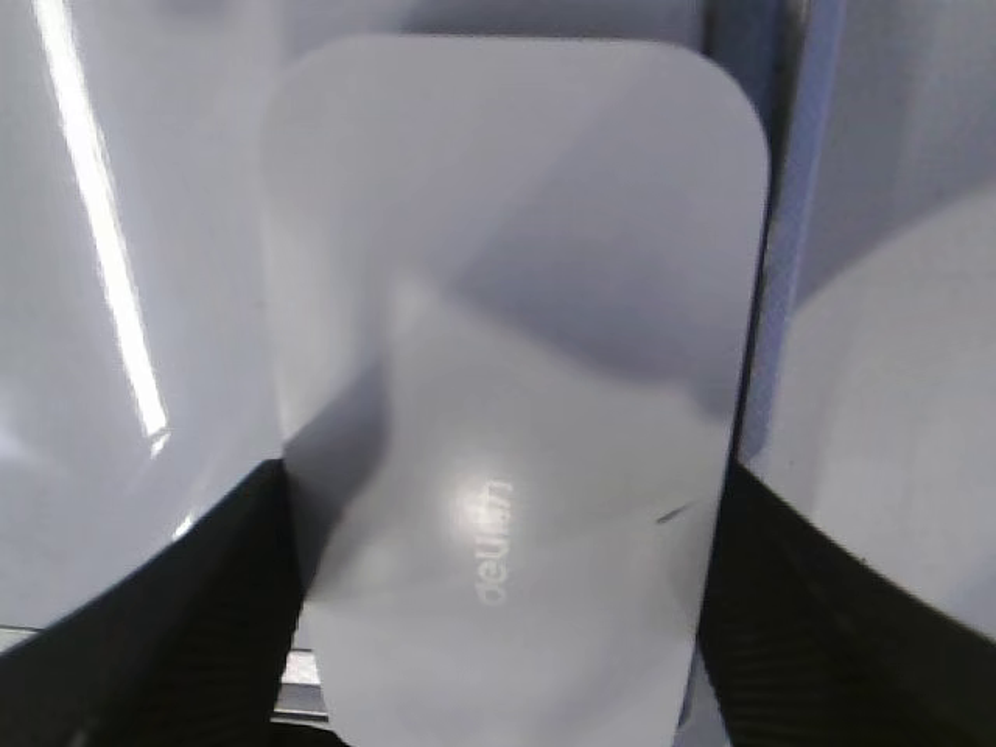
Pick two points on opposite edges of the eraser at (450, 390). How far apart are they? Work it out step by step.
Physical size ≈ 5.9 cm
Endpoints: (279, 390), (738, 390)
Size in pixels = 738 - 279 = 459 px
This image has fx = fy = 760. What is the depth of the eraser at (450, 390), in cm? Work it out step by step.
Distance from the camera = focal length · physical size / size in pixels = 760 · 5.9 / 459 = 9.8 cm
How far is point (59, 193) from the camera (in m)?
0.13
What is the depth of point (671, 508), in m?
0.10
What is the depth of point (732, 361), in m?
0.09
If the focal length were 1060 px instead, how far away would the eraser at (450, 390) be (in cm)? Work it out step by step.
Distance from the camera = focal length · physical size / size in pixels = 1060 · 5.9 / 459 = 13.6 cm
